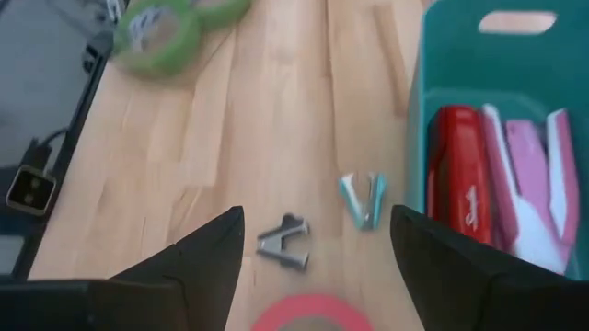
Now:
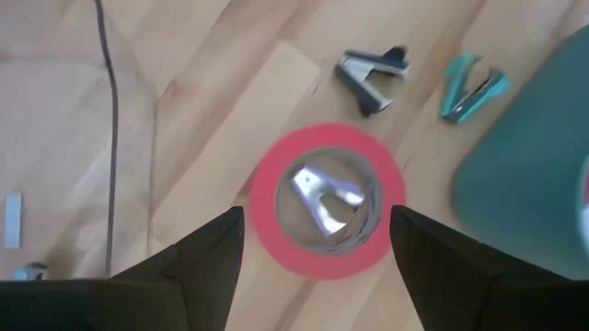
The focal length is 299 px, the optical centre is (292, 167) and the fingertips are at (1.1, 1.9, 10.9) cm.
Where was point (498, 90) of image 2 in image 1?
[381, 186]
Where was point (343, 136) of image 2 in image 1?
[297, 305]
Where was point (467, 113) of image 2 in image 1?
[376, 215]
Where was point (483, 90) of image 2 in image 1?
[373, 193]
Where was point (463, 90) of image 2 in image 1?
[360, 202]
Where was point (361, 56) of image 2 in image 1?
[268, 234]
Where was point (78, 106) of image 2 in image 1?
out of view
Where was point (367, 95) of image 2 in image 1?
[289, 260]
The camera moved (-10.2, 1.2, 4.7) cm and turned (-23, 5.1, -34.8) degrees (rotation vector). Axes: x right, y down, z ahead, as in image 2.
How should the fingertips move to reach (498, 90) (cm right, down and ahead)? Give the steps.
Match in image 1: (381, 186)
Lens distortion: small
Corrected for the turn = (381, 186) rotated by (23, -5.1, 34.8) degrees = (365, 112)
Shift in x = 365 − 498 = -133 px
Pixels from centre = 365 − 292 = 73 px
Depth = (focal length × move right − pixels from centre × move ahead) / shift = (299 × (-10.2) − 73 × 4.7) / (-133) = (-3049.8 − 343.1) / (-133) = -3392.9 / (-133) = 25.5 cm
Right of the camera ≈ 17.8 cm
Down from the camera ≈ -6.7 cm
Offset = (right, down, depth) − fingertips = (17.8, -6.7, 25.5) − (1.1, 1.9, 10.9) = (16.7, -8.6, 14.6) cm
Would closing now pinch that exact spot? no
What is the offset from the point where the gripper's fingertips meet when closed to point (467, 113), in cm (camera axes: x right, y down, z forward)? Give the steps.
Match in image 1: (376, 215)
Lens distortion: small
Corrected for the turn = (376, 215) rotated by (23, -5.1, 34.8) degrees = (343, 132)
Shift in x = 343 − 467 = -124 px
Pixels from centre = 343 − 292 = 51 px
Depth = (focal length × move right − pixels from centre × move ahead) / shift = (299 × (-10.2) − 51 × 4.7) / (-124) = (-3049.8 − 239.7) / (-124) = -3289.5 / (-124) = 26.5 cm
Right of the camera ≈ 15.7 cm
Down from the camera ≈ -4.9 cm
Offset = (right, down, depth) − fingertips = (15.7, -4.9, 26.5) − (1.1, 1.9, 10.9) = (14.6, -6.8, 15.6) cm
Would closing now pinch that exact spot? no
